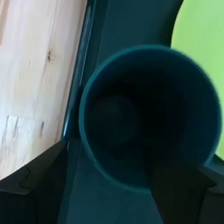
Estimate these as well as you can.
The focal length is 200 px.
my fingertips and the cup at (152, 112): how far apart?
9.5 centimeters
